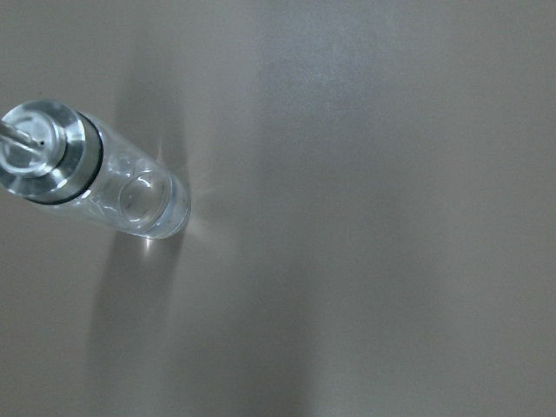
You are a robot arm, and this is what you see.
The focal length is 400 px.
The camera sees the surface at x=285, y=234 at a depth of 35.0 cm.
Measured from the camera, the surface at x=448, y=49 is 36.7 cm away.
Checking the surface at x=34, y=123 against the surface at x=387, y=289, the farther from the camera turns out to be the surface at x=387, y=289.
As far as I can tell, the surface at x=486, y=73 is 36.2 cm from the camera.
